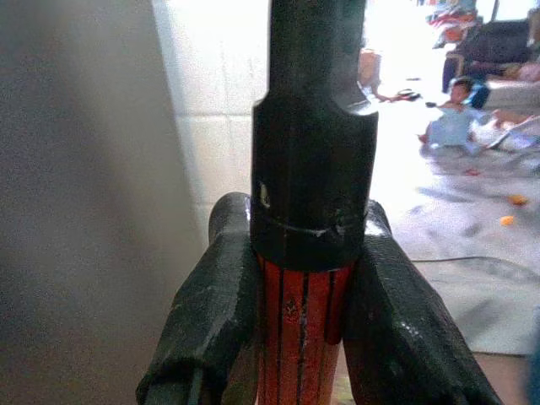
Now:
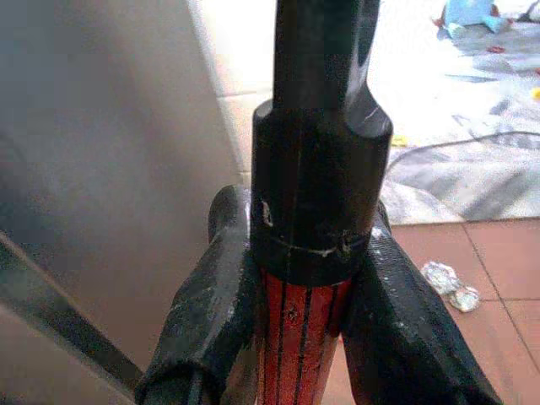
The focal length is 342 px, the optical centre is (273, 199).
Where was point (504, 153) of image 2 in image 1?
[476, 277]
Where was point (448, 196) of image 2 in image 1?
hidden
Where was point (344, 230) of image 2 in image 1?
on the gripper
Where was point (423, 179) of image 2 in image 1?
hidden
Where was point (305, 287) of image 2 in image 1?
on the gripper
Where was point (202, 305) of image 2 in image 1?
on the gripper
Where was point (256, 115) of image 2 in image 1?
on the gripper
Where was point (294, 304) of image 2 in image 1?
on the gripper
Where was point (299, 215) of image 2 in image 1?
on the gripper
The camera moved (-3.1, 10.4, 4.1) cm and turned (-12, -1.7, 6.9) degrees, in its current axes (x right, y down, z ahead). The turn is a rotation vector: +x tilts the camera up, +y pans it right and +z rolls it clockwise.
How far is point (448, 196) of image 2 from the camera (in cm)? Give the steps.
Same point in image 1: hidden, so can't triangulate
Depth by eye ≈ 114.0 cm
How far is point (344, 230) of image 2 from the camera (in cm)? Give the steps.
Same point in image 1: it moves with the camera, so can't triangulate
Depth by eye ≈ 5.9 cm
